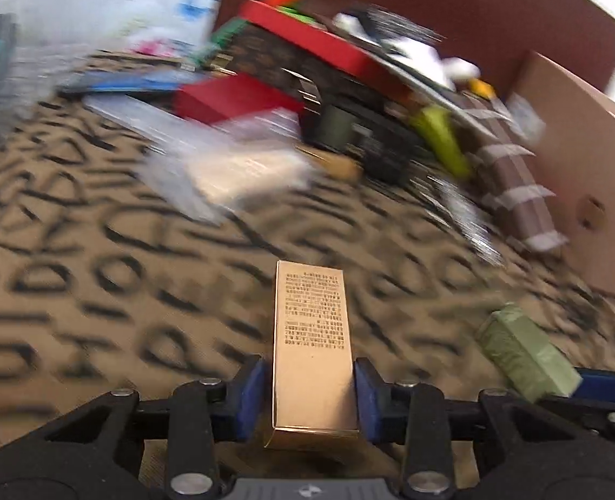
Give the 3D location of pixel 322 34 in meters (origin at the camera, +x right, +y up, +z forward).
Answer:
(0.010, 0.154, 0.257)

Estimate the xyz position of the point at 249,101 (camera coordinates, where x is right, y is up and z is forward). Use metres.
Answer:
(-0.042, 0.109, 0.280)

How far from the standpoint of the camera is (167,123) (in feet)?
0.907

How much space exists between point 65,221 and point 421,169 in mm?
268

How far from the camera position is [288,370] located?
0.423 ft

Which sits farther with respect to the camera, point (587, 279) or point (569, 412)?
point (587, 279)

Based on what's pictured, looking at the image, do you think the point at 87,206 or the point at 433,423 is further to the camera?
the point at 87,206

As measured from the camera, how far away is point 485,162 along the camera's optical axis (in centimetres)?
28.9

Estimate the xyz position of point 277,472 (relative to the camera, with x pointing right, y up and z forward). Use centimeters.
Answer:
(-1.1, -7.9, 12.8)

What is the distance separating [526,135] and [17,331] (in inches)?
18.15

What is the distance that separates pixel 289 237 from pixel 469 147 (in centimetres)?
17.6

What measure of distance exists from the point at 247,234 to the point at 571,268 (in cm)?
24.5

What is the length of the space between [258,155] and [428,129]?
0.541 feet

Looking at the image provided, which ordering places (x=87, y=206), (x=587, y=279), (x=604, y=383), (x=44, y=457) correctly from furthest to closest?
(x=587, y=279) > (x=87, y=206) > (x=604, y=383) > (x=44, y=457)

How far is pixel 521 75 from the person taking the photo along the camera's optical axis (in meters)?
0.398

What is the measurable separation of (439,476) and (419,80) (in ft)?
0.726

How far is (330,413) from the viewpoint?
0.398 feet

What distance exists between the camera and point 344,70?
0.808ft

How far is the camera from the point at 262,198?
0.819 ft

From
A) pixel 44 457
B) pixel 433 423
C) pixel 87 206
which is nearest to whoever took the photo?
pixel 44 457

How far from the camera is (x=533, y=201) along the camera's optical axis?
27.1 centimetres

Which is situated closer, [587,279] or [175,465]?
[175,465]

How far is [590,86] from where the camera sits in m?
0.382
